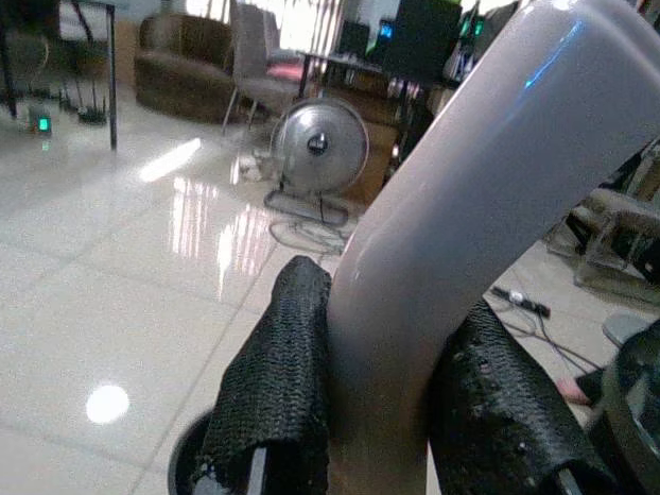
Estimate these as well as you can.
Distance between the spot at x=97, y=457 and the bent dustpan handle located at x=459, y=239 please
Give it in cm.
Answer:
roughly 89.3 cm
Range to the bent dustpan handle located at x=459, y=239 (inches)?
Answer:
roughly 2.4 in
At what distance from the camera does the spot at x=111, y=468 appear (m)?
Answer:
roughly 0.741 m
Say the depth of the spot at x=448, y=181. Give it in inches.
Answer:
roughly 2.5 in
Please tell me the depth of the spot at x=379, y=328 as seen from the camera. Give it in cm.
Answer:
roughly 6.8 cm
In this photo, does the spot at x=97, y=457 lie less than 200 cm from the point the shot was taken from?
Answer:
yes
